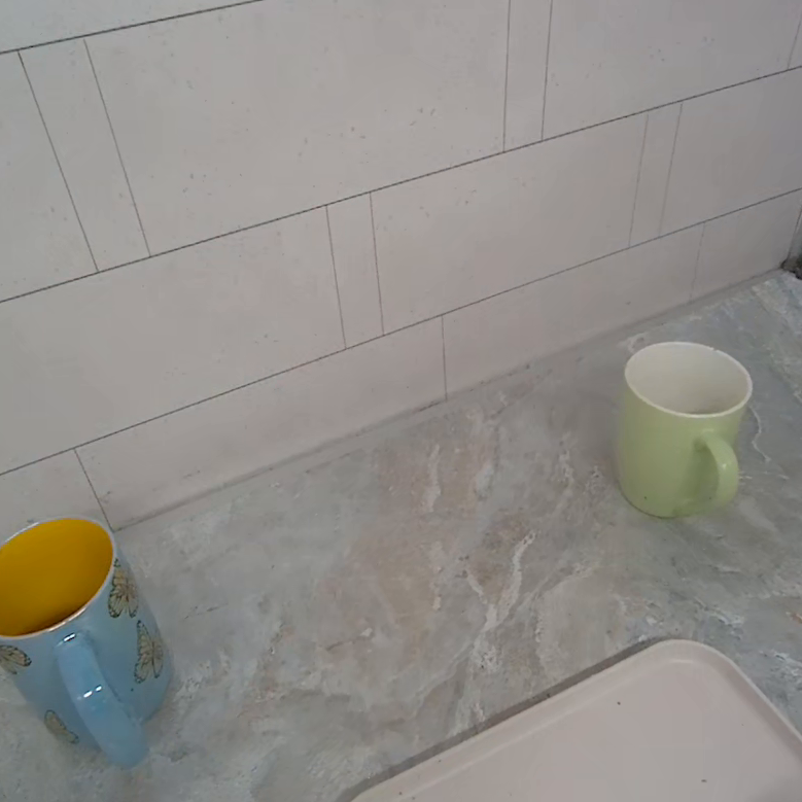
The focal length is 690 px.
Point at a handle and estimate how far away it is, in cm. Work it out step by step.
Position in the image: (110, 720)
Edge pixels: (60, 641), (136, 764)
Size in the image = √((136 - 60)² + (764 - 641)²) = 145 px
Real size ≈ 7.6 cm
Depth = focal length · real size / size in the image = 690 · 7.6 / 145 = 36.2 cm
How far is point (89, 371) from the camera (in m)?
0.52
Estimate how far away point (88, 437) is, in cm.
54.7
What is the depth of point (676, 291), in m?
0.76
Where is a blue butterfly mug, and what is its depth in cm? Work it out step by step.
Position in the image: (69, 633)
Edge pixels: (13, 535), (141, 728)
Size in the image = √((141 - 13)² + (728 - 535)²) = 232 px
Real size ≈ 13.6 cm
Depth = focal length · real size / size in the image = 690 · 13.6 / 232 = 40.4 cm
